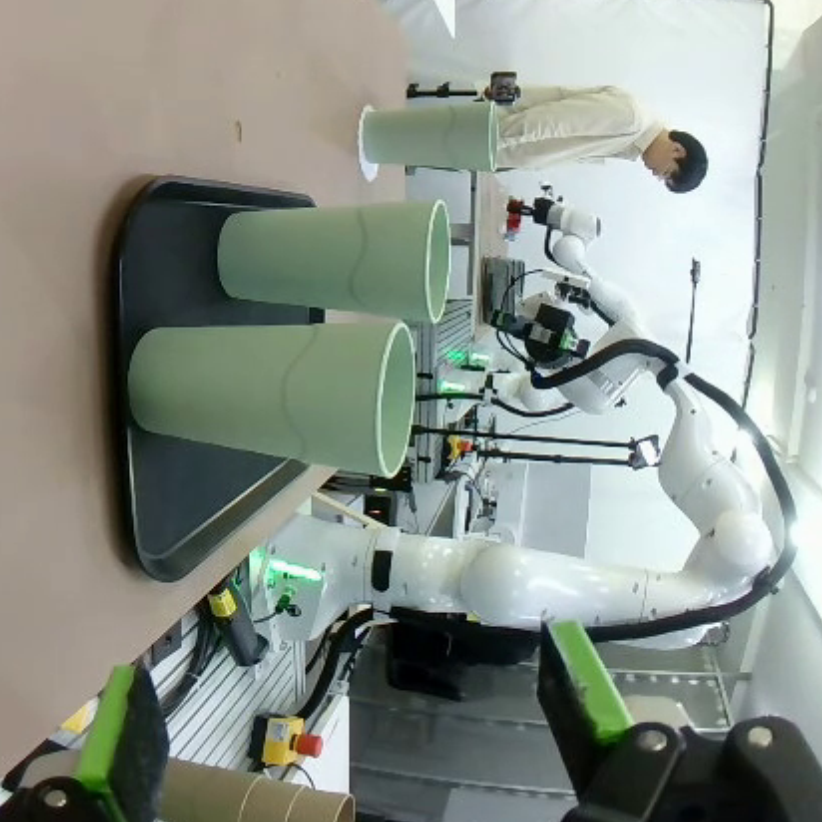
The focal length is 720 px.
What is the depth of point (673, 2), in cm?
291.5
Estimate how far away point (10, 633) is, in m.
0.312
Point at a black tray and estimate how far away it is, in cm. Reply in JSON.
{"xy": [190, 491], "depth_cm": 50.0}
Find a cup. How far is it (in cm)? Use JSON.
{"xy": [376, 260], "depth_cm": 44.6}
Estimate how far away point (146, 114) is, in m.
0.400
